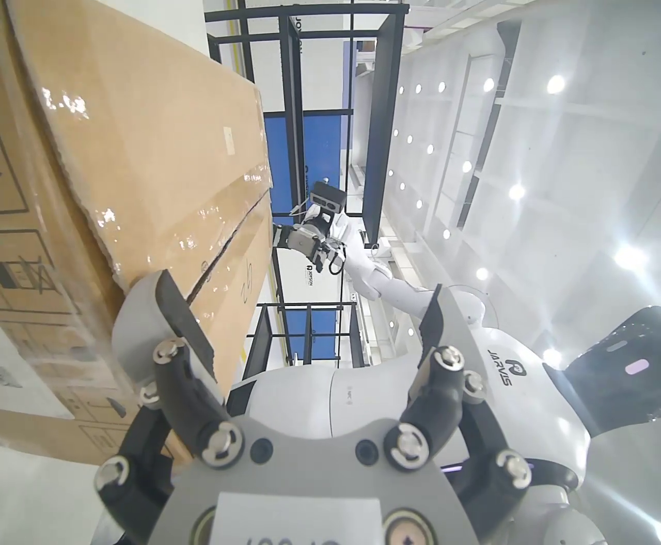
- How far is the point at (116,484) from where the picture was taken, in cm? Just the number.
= 5.9
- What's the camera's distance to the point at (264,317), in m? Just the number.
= 1.806
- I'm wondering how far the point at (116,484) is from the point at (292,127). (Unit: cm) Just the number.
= 98.6
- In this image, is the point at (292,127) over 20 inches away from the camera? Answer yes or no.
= Yes.
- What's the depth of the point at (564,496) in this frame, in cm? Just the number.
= 32.1
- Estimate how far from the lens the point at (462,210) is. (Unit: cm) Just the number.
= 470.4
